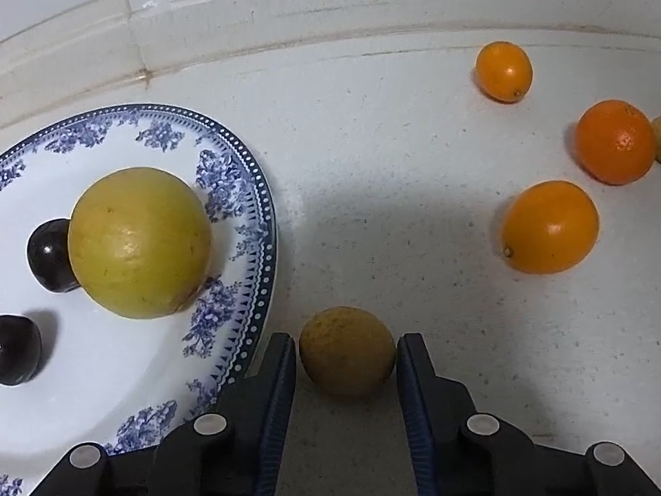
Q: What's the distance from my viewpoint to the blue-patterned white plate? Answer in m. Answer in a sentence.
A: From where the picture was taken, the blue-patterned white plate is about 0.171 m away.
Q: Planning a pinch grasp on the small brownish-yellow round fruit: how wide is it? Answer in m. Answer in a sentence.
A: The span of the small brownish-yellow round fruit from edge to edge is 0.027 m.
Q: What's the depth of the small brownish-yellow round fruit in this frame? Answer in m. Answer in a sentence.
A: The camera sees the small brownish-yellow round fruit at a depth of 0.110 m.
